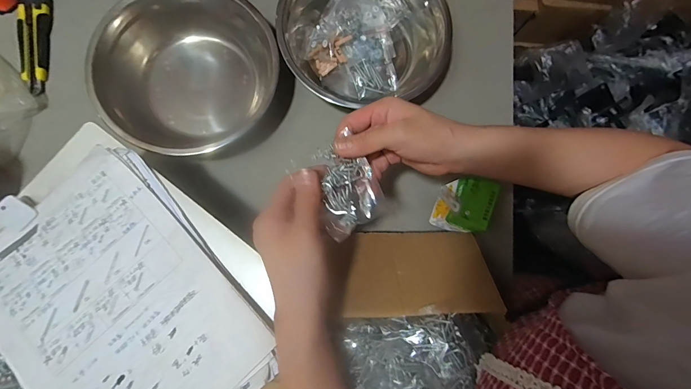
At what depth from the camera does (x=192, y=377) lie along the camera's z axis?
334 mm

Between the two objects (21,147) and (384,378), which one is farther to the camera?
(21,147)

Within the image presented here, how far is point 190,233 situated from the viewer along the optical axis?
1.170ft

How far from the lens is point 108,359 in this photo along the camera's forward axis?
0.34 metres

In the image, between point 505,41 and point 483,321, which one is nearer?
point 483,321

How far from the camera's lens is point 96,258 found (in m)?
0.35

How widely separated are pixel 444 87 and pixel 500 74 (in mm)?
89

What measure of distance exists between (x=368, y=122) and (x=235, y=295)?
22.0cm

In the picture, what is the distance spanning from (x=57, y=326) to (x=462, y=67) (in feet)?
2.09

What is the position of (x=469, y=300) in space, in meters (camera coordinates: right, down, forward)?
(0.145, 0.123, 0.393)

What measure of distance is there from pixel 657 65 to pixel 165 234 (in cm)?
79.7

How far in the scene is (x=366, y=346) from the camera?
0.37 meters

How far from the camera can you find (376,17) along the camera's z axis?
1.654 feet

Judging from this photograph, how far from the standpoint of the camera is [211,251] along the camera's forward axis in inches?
14.03

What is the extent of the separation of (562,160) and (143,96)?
53.0cm

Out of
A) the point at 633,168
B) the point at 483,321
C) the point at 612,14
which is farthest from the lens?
the point at 612,14

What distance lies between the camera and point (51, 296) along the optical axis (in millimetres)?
348

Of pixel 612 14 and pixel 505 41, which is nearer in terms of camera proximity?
pixel 505 41

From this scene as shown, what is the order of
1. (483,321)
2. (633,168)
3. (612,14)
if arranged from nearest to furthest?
(633,168) → (483,321) → (612,14)

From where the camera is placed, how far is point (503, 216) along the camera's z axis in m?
0.52

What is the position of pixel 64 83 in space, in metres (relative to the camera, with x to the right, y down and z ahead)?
(-0.427, -0.169, 0.512)

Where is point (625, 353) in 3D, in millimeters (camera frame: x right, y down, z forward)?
(172, 98, 206)

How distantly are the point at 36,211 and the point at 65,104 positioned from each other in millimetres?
240
